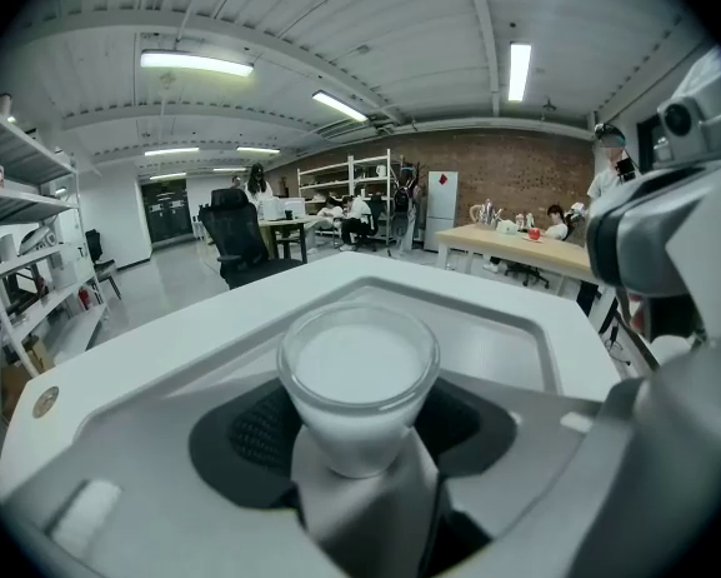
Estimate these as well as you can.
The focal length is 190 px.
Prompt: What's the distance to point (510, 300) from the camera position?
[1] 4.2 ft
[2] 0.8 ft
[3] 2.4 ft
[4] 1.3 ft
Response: [2] 0.8 ft

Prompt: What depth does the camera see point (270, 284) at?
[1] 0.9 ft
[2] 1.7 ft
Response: [1] 0.9 ft

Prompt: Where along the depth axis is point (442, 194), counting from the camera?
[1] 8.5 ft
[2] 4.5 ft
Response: [1] 8.5 ft

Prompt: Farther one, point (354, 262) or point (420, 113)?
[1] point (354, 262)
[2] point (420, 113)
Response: [2] point (420, 113)

